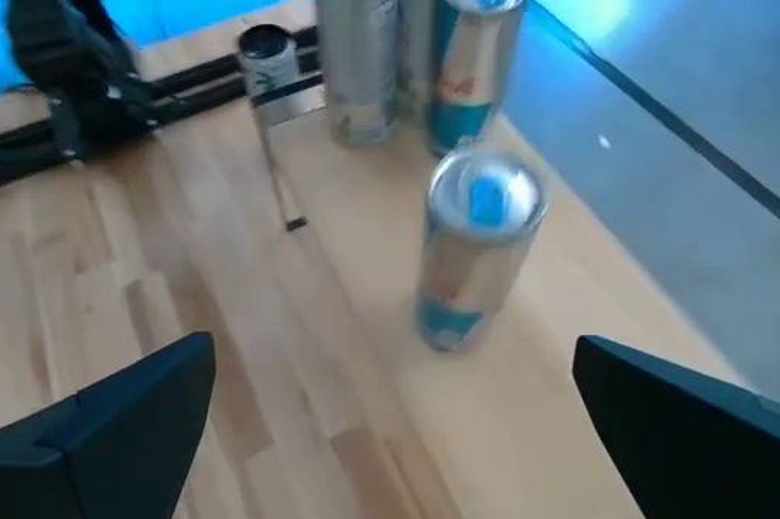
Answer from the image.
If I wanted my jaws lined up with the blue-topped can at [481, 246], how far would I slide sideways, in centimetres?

Right: 4.1 centimetres

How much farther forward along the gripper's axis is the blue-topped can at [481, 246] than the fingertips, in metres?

Around 0.105 metres

